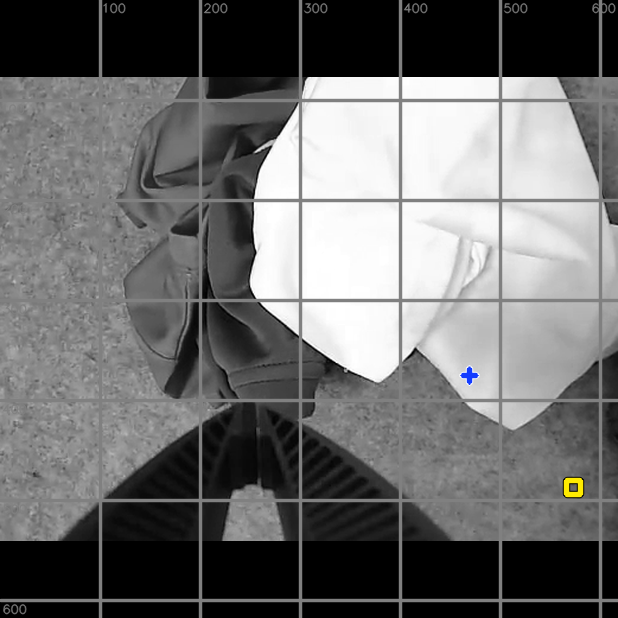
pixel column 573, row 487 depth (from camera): 10.8 in
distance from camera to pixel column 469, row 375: 9.6 in
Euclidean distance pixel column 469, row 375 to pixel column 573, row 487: 3.5 in
